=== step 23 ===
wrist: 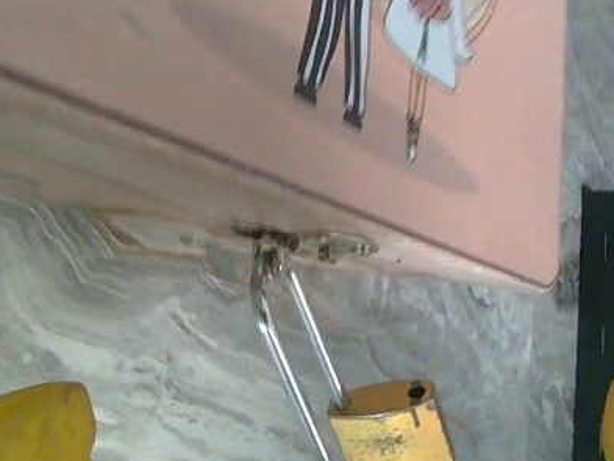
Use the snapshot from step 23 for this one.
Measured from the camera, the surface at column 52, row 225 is 0.162 metres away.
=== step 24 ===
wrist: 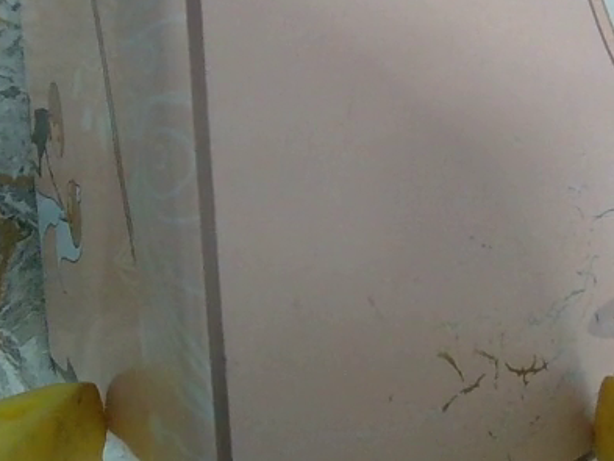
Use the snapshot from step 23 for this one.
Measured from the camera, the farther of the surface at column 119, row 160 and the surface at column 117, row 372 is the surface at column 117, row 372.
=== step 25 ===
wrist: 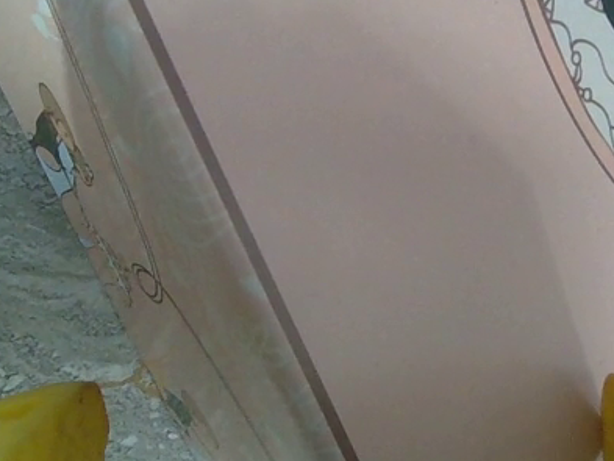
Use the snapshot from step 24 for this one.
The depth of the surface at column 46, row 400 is 0.086 metres.
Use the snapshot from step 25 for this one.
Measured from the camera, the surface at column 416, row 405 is 0.079 metres away.
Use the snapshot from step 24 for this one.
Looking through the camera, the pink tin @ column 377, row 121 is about 0.074 metres away.
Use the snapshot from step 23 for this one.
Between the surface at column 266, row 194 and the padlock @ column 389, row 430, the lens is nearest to the surface at column 266, row 194.
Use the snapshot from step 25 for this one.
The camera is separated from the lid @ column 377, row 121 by 0.079 metres.
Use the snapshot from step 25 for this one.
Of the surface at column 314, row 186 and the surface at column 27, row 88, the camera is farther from the surface at column 27, row 88.
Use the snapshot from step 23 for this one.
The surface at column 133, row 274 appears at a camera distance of 0.183 metres.
